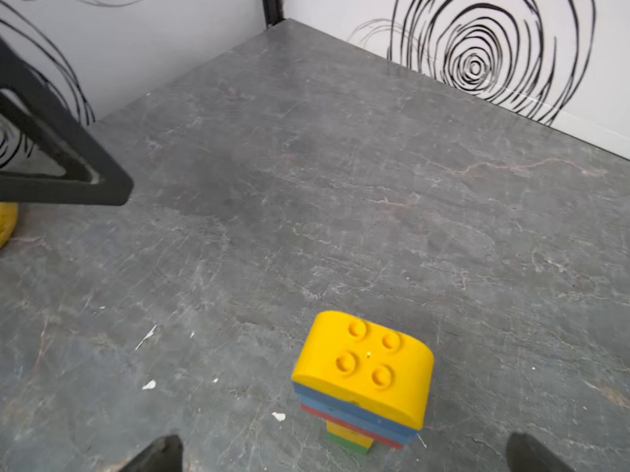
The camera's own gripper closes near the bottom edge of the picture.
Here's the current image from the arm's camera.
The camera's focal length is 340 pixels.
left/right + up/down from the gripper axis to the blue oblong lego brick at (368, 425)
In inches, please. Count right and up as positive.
[0.4, -2.3]
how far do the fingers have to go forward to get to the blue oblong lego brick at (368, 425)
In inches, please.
2.2
